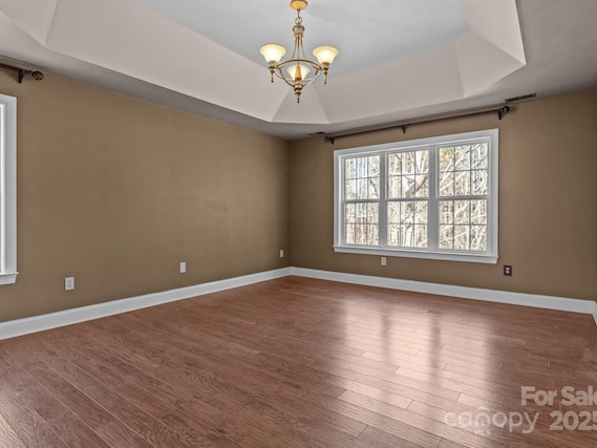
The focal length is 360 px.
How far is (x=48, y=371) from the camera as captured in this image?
248cm

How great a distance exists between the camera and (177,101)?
4.27m

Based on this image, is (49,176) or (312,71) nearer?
(49,176)

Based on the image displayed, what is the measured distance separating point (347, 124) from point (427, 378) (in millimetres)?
3809

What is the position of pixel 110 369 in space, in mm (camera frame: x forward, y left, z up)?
(2522, 1323, -1027)

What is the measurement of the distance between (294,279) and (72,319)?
3253 mm

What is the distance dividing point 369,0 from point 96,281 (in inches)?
148

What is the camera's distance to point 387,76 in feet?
14.0

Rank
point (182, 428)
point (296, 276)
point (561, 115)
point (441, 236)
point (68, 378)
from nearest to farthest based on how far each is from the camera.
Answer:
point (182, 428) < point (68, 378) < point (561, 115) < point (441, 236) < point (296, 276)

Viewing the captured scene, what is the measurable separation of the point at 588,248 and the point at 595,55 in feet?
6.61

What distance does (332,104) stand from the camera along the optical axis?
496 cm

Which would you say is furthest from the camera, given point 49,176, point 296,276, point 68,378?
point 296,276

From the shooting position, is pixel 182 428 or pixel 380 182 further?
pixel 380 182

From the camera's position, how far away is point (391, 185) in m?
5.41

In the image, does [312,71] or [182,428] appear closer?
[182,428]

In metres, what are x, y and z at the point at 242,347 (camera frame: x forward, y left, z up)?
(2.96, 0.46, -1.02)

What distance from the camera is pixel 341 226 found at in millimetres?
5936

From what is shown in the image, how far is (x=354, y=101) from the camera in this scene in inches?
188

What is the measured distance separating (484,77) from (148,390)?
4.11m

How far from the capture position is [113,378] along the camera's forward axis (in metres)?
2.39

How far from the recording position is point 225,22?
319 cm

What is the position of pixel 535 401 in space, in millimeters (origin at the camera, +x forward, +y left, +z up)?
(2106, -1374, -1027)

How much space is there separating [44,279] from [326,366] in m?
2.82
